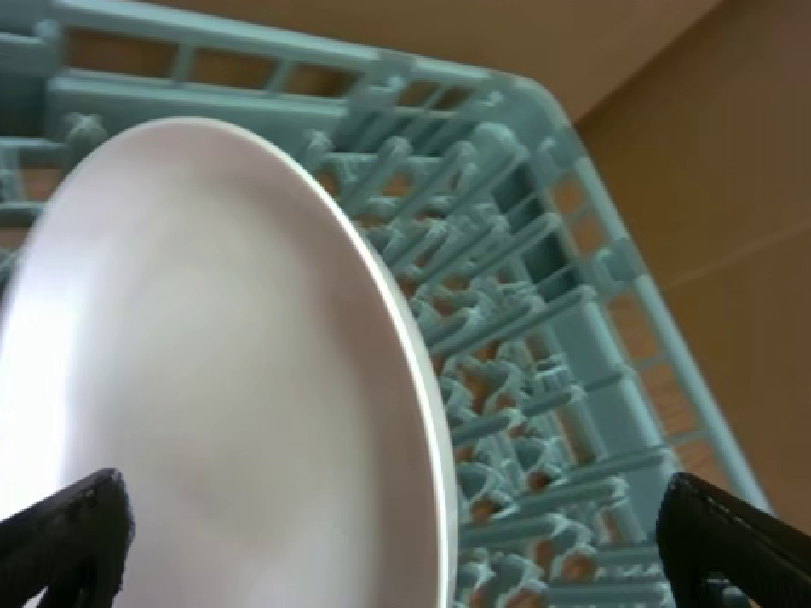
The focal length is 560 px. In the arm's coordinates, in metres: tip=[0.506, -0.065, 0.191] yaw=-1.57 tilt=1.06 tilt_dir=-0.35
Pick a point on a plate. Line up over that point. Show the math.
Plate: pixel (212, 387)
Going straight down, the gripper lands at: (245, 543)
Error right in the image ≈ -0.018 m
Error up in the image ≈ 0.039 m
Image right, in the arm's axes = (cos(yaw), sin(yaw)) = (cos(-1.57), sin(-1.57)) = (0.001, -1.000)
Image up, in the arm's axes = (-sin(yaw), cos(yaw)) = (1.000, 0.001)
Move = error right × image right + error up × image up = -0.018 × (0.001, -1.000) + 0.039 × (1.000, 0.001) = (0.039, 0.018) m
Target = tip + move = (0.506, -0.065) + (0.039, 0.018) = (0.545, -0.047) m
Length of the move = √(0.039² + 0.018²) = 0.043 m
Lined up already (within 0.02 m)? 0.043 ≥ 0.02, so no
